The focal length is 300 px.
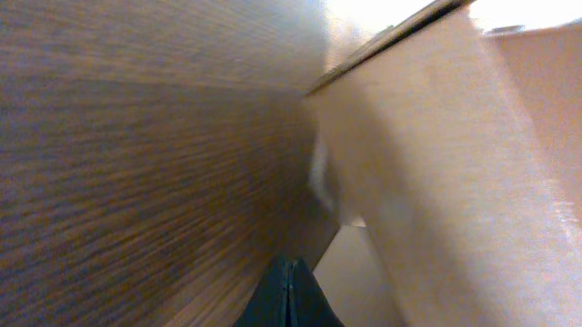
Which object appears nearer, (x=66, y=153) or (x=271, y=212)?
(x=66, y=153)

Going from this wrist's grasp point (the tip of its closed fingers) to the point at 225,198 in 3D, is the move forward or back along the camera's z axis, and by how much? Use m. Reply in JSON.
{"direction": "forward", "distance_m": 0.027}

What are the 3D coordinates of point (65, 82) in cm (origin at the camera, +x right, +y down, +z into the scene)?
(-5.2, -1.9, 6.7)

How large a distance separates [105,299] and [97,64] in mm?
61

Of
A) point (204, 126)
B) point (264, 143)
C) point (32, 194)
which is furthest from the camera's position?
point (264, 143)

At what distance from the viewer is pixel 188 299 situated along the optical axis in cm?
10.5

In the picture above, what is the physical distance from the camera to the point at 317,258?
227 millimetres

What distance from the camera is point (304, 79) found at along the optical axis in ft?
0.627

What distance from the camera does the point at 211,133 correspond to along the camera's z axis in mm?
112

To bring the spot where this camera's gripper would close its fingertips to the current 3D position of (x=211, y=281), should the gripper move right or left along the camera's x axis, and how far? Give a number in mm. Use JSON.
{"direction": "left", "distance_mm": 31}

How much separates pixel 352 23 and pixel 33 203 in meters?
0.303

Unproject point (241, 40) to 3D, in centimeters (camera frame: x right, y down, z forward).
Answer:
(-2.2, -5.4, 12.7)

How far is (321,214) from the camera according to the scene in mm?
231

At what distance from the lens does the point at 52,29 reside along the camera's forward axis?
6.4 cm

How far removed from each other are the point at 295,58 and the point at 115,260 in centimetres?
14.1

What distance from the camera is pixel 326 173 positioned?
0.239 metres

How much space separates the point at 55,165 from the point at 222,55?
0.234ft

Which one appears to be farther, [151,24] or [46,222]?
[151,24]

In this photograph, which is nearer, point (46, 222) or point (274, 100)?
point (46, 222)

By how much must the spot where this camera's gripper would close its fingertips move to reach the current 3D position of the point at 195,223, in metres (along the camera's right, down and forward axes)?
(-0.034, -0.012, 0.011)

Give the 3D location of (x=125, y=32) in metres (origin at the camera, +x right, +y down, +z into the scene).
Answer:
(-0.045, -0.036, 0.079)

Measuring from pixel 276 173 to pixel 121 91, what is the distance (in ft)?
0.309

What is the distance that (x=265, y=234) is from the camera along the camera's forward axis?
0.153 metres

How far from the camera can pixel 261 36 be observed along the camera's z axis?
0.142 meters

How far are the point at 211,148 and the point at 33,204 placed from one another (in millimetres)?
58

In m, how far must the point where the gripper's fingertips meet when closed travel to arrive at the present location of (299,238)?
0.099

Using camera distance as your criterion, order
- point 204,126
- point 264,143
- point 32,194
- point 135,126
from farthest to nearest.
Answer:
point 264,143
point 204,126
point 135,126
point 32,194
